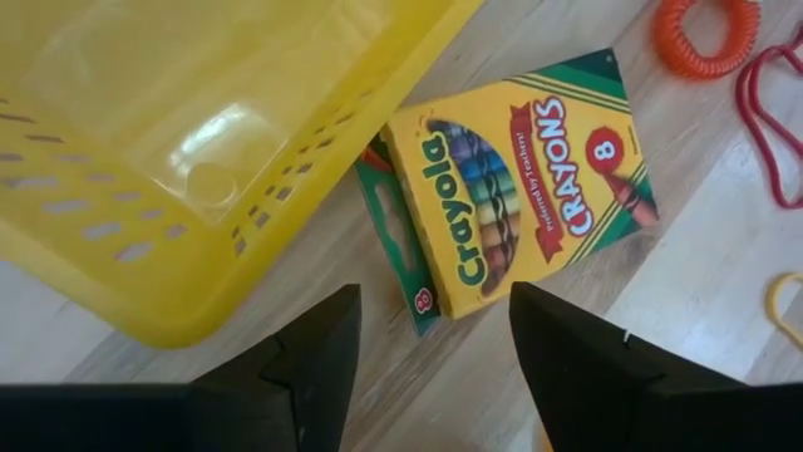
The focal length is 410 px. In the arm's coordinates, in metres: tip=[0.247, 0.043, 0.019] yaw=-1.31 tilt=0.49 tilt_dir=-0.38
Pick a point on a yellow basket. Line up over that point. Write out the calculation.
Yellow basket: pixel (164, 150)
Going straight down, the gripper lands at: (413, 291)
Gap right in the image ≈ -0.074 m
Gap up in the image ≈ 0.042 m
Image right, in the arm's axes = (cos(yaw), sin(yaw)) = (cos(-1.31), sin(-1.31)) = (0.258, -0.966)
Image up, in the arm's axes = (-sin(yaw), cos(yaw)) = (0.966, 0.258)
Move = gap right · image right + gap up · image up = -0.074 · (0.258, -0.966) + 0.042 · (0.966, 0.258) = (0.021, 0.082) m
Target = tip + move = (0.247, 0.043) + (0.021, 0.082) = (0.268, 0.125) m
Distance to move = √(0.021² + 0.082²) = 0.085 m
Lined up before moving (within 0.02 m)? 0.085 ≥ 0.02, so no
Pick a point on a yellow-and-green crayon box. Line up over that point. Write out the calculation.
Yellow-and-green crayon box: pixel (521, 176)
Going straight down, the gripper lands at: (413, 291)
Gap right in the image ≈ 0.035 m
Gap up in the image ≈ 0.038 m
Image right, in the arm's axes = (cos(yaw), sin(yaw)) = (cos(-1.31), sin(-1.31)) = (0.258, -0.966)
Image up, in the arm's axes = (-sin(yaw), cos(yaw)) = (0.966, 0.258)
Move = gap right · image right + gap up · image up = 0.035 · (0.258, -0.966) + 0.038 · (0.966, 0.258) = (0.046, -0.024) m
Target = tip + move = (0.247, 0.043) + (0.046, -0.024) = (0.293, 0.019) m
Distance to move = √(0.046² + (-0.024)²) = 0.052 m
Lined up before moving (within 0.02 m)? 0.052 ≥ 0.02, so no
